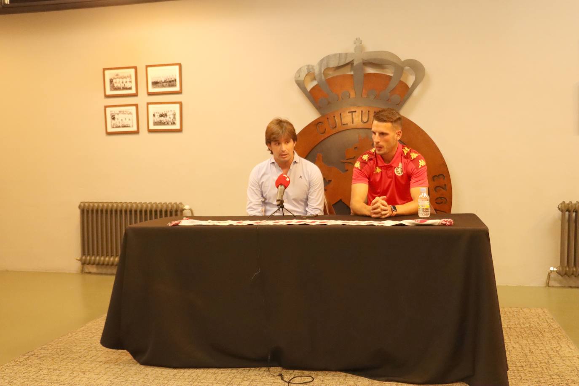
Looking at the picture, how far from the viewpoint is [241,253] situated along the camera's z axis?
8.27 feet

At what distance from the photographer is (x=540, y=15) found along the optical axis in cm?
418

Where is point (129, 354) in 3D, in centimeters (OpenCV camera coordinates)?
(-85, 86, 285)

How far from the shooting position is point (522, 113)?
4246 millimetres

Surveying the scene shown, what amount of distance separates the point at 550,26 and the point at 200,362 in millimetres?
3611

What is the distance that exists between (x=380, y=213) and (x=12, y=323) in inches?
99.5

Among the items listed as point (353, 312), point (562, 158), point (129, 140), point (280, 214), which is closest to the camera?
point (353, 312)

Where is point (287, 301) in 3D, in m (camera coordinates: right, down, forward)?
(-0.01, 0.50, 2.49)

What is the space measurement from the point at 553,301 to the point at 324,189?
188 cm

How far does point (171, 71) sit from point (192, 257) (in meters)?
2.76

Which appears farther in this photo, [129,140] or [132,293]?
[129,140]

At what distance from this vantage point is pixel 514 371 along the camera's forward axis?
8.31 feet

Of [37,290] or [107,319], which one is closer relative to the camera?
[107,319]

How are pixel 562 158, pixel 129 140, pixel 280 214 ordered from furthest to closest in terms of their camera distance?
pixel 129 140 > pixel 562 158 > pixel 280 214

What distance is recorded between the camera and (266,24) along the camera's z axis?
4652 millimetres

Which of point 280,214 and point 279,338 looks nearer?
point 279,338

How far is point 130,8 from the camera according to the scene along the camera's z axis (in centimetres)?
494

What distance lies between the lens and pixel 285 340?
8.22 feet

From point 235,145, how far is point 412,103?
1.57m

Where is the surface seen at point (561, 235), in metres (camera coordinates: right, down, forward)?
(2.11, 0.33, 4.17)

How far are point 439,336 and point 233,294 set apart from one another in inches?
37.5

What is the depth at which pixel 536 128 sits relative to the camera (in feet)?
13.9

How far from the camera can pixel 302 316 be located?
248 cm
